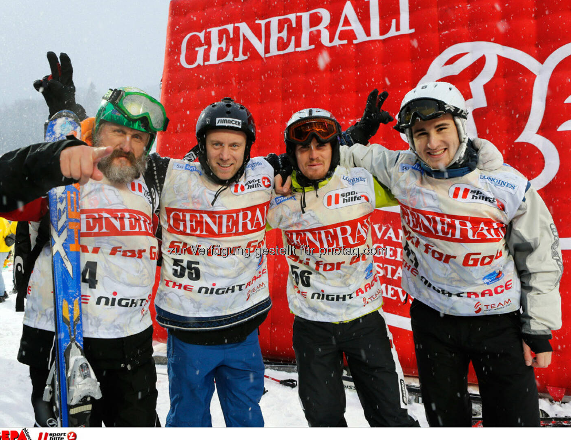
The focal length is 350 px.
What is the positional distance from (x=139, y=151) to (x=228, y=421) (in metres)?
2.03

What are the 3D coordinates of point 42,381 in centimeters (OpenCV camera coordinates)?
(-152, 102, 218)

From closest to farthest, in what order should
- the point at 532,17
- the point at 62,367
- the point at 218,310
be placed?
the point at 62,367 < the point at 218,310 < the point at 532,17

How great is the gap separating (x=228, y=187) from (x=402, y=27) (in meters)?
3.48

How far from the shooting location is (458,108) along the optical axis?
226cm

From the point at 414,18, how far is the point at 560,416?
4691 millimetres

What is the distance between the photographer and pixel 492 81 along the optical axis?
4024 mm

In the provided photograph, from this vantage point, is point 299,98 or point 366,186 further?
point 299,98

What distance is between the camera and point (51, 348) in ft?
6.85

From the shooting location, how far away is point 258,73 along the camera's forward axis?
16.5ft

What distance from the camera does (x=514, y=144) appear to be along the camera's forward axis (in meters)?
3.96

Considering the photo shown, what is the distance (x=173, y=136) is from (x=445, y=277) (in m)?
4.47

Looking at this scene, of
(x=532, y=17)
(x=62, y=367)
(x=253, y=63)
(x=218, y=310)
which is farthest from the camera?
(x=253, y=63)

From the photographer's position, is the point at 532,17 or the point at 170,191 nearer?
the point at 170,191

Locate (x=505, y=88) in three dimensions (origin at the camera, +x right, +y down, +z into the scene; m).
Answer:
(2.51, -1.50, 3.99)

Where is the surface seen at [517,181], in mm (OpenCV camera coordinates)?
(1466, -241, 2213)

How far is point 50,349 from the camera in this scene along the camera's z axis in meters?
2.10

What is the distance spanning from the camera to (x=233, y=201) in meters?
2.43

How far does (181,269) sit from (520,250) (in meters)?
2.25

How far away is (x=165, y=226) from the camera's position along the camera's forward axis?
8.09 ft

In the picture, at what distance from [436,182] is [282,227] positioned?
1.11m

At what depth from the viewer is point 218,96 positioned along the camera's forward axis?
204 inches
